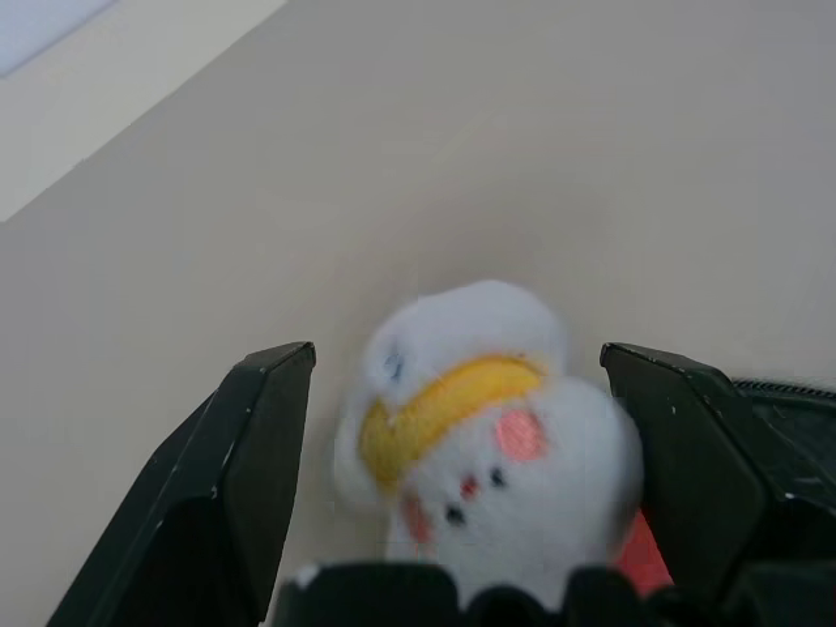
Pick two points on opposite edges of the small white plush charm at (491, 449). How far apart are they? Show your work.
True size ≈ 4.4 cm
Endpoints: (388, 525), (584, 381)
Apparent size = sqrt((584 - 388)^2 + (525 - 381)^2) = 243 px
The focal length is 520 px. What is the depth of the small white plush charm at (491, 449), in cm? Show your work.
Distance = focal length * true size / apparent size = 520 * 4.4 / 243 = 9.4 cm
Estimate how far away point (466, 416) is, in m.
0.087
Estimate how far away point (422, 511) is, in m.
0.085
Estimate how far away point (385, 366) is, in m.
0.098
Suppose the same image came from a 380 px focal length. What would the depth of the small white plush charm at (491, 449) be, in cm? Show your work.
Distance = focal length * true size / apparent size = 380 * 4.4 / 243 = 6.9 cm
